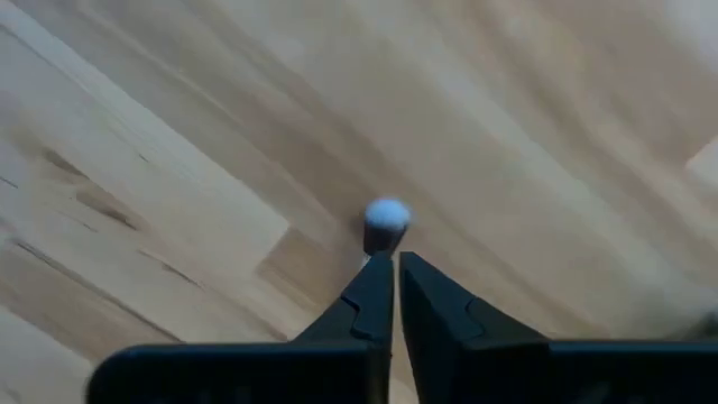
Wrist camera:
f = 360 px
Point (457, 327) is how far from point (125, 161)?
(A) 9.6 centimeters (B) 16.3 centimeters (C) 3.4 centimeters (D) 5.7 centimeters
(B) 16.3 centimeters
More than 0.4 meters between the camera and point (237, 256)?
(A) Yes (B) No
(B) No
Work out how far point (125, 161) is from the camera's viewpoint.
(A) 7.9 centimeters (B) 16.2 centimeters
(B) 16.2 centimeters
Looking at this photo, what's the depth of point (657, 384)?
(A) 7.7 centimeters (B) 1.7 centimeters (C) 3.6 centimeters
(C) 3.6 centimeters
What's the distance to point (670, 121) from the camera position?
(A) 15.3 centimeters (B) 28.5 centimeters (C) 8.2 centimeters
(A) 15.3 centimeters
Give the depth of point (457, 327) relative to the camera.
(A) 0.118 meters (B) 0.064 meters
(B) 0.064 meters
